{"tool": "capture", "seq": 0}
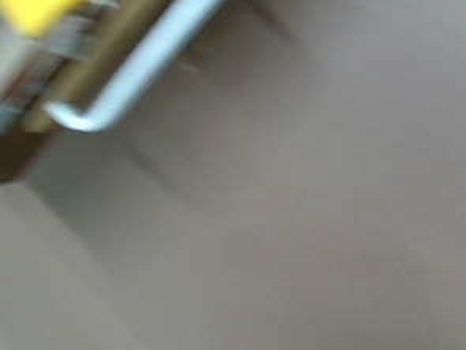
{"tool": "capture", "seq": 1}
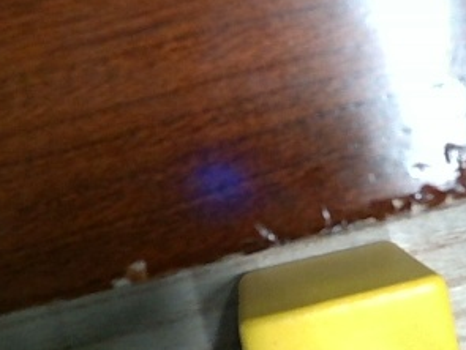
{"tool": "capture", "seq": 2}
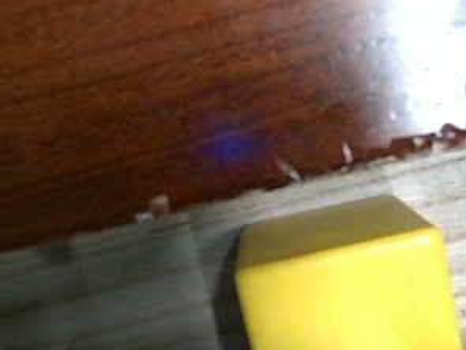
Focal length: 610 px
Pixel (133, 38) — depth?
About 10 cm

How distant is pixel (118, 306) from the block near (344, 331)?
About 8 cm

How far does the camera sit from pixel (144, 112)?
About 10 cm

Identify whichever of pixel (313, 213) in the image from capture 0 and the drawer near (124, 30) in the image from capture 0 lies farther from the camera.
Pixel (313, 213) in the image from capture 0

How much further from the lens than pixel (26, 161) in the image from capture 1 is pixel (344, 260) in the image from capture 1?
About 7 cm

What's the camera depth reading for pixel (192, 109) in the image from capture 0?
About 54 cm

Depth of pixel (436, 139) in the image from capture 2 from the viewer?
About 10 cm

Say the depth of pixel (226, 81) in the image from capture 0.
About 53 cm

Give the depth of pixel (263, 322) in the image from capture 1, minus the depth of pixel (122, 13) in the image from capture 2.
5 cm

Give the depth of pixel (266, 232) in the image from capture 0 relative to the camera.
About 53 cm

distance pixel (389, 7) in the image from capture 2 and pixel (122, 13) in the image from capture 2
About 4 cm

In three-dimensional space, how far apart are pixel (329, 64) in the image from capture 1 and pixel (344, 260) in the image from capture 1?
About 9 cm

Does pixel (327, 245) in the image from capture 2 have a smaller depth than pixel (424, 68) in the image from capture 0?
Yes

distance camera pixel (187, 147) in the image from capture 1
About 10 cm

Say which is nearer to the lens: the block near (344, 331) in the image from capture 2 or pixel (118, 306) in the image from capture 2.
The block near (344, 331) in the image from capture 2

